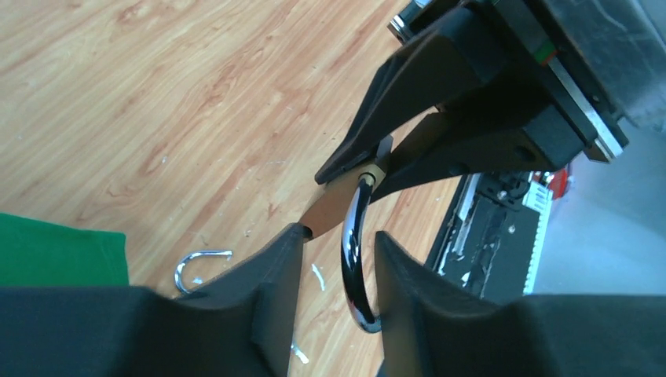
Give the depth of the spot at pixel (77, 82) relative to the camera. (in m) 0.440 metres
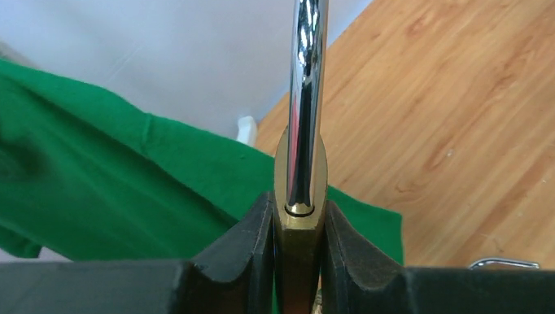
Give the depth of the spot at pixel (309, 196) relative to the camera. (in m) 0.093 metres
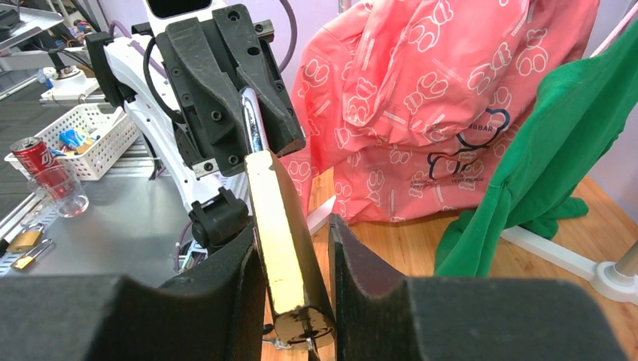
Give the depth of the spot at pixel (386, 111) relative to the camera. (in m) 0.459 metres
